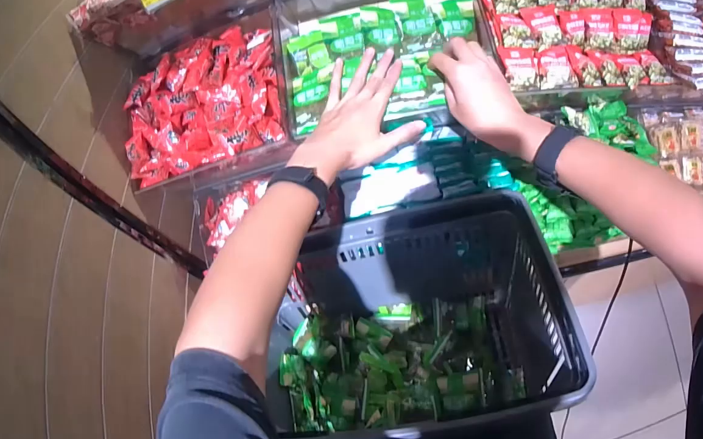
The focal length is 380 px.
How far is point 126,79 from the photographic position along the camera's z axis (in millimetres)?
552

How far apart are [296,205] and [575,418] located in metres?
1.082

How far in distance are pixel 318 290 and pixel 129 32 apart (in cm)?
57.3

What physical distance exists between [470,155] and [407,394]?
399 mm

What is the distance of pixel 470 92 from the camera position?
0.381 m

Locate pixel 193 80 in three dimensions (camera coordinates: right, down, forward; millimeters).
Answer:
(-262, -226, 540)

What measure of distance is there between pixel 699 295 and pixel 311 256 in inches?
21.53

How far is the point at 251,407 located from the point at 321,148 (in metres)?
0.276

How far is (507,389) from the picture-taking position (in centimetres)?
50.9

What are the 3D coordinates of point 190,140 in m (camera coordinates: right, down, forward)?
(-0.246, -0.121, 0.523)

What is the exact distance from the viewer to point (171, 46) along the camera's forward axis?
566 mm

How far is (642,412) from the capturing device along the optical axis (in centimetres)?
76.8

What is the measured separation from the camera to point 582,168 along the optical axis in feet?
0.938

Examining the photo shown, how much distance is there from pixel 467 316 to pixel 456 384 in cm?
14.6

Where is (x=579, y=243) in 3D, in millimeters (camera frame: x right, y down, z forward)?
(391, 35, 561)

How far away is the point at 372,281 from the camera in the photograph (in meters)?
0.636

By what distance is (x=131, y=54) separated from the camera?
0.560 m

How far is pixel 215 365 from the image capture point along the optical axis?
23.0 cm
